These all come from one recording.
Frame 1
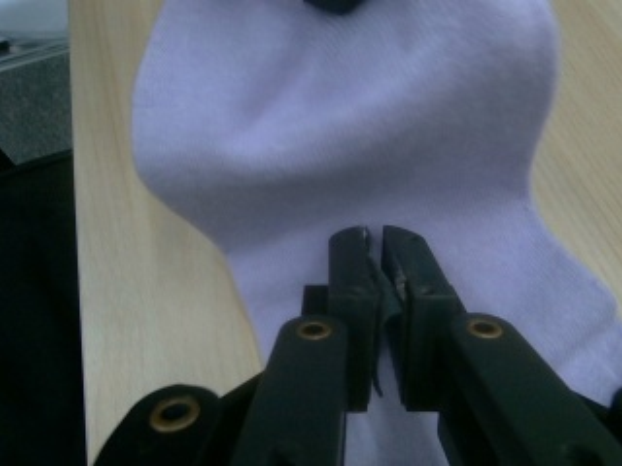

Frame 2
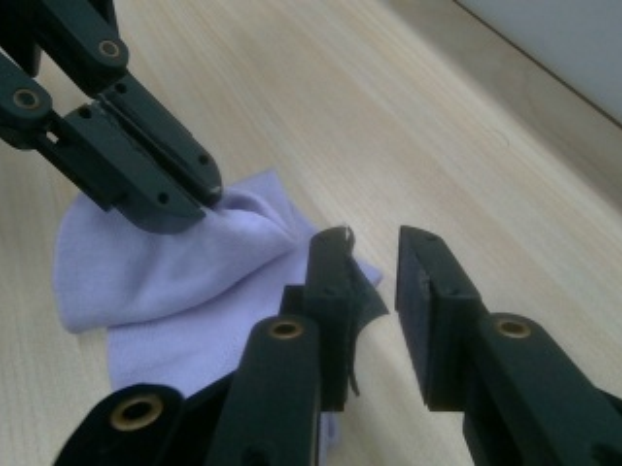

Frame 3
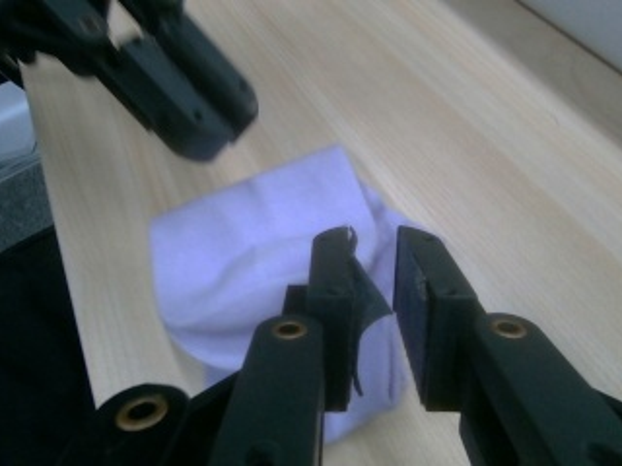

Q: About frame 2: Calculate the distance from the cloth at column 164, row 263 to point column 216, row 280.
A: Just about 19mm.
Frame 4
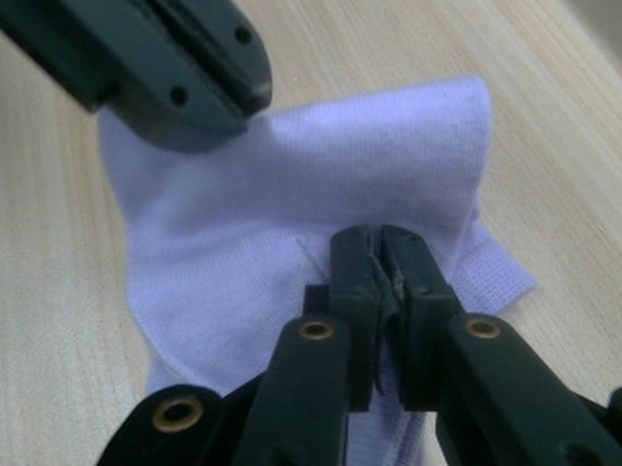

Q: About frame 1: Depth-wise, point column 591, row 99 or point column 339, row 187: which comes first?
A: I'd say point column 339, row 187.
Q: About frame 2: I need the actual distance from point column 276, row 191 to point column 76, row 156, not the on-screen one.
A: Around 78mm.
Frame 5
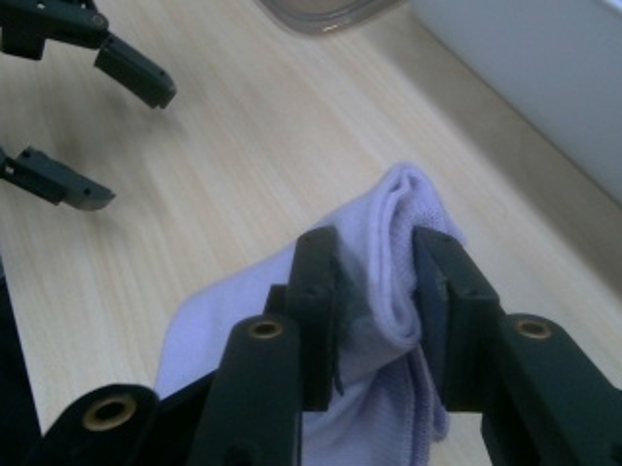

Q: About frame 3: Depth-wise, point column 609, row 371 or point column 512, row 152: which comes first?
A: It's point column 609, row 371.
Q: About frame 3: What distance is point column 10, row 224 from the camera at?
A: It's about 1258mm away.
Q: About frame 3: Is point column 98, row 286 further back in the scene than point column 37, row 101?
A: no
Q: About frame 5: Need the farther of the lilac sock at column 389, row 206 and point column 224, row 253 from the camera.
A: Point column 224, row 253.
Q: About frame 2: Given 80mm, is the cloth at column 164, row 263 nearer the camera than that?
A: no
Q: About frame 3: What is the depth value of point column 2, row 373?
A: It's about 251mm away.
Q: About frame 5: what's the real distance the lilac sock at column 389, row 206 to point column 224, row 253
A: About 125mm, straight-line.
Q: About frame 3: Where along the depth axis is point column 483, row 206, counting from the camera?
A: 170mm from the camera.
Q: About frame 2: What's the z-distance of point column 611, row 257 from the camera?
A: About 144mm.
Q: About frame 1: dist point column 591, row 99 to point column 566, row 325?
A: About 84mm, straight-line.
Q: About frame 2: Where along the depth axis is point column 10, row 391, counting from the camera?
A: Maybe 155mm.
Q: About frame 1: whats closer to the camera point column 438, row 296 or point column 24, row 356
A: Point column 438, row 296, it seems.
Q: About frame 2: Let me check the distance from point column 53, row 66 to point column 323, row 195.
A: Estimated: 183mm.
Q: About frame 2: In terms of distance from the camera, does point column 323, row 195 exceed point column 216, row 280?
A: yes
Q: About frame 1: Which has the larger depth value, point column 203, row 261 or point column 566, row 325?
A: Point column 203, row 261 is further.
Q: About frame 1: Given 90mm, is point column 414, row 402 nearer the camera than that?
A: yes
